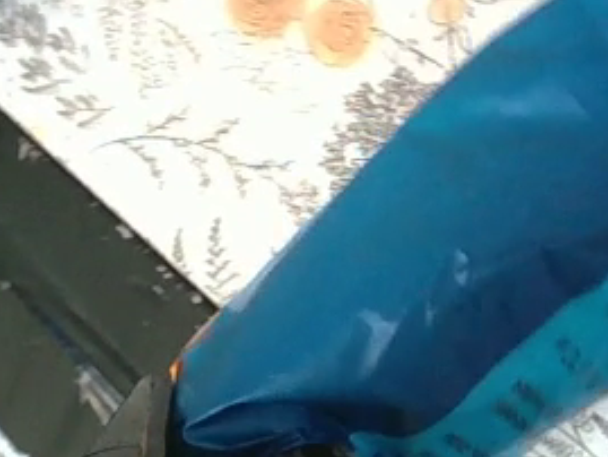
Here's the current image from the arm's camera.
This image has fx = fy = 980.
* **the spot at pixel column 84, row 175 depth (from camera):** 44 cm
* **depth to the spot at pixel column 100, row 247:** 43 cm
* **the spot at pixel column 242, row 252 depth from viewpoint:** 38 cm
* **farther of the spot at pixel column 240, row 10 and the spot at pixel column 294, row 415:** the spot at pixel column 240, row 10
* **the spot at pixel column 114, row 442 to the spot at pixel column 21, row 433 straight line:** 36 cm
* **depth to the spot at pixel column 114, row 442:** 11 cm
